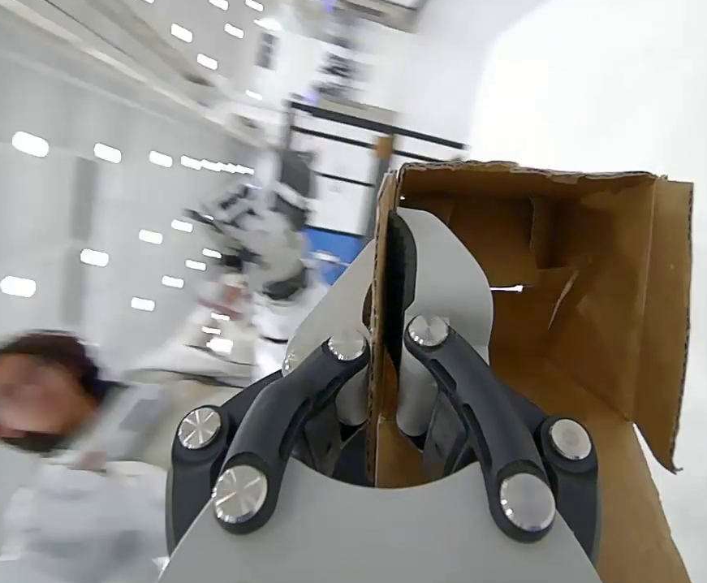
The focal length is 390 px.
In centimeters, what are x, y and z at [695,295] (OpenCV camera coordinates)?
(23.5, 0.7, 24.1)

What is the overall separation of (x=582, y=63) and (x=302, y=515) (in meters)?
0.497

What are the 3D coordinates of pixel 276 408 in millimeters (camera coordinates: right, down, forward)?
(-15, 22, 78)

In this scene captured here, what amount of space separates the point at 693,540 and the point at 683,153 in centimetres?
26.4

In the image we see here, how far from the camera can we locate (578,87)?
382mm

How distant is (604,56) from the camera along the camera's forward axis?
341 mm

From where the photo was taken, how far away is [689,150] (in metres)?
0.245

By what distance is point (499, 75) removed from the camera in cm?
60.1

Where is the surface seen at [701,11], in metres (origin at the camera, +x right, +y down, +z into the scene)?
(0.266, -0.211, 0.228)

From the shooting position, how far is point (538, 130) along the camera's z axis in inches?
18.24

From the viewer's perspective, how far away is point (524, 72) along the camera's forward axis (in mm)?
510

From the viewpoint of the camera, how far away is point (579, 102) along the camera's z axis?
0.380 metres

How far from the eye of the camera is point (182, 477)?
0.263ft

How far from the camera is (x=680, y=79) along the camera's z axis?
251 millimetres
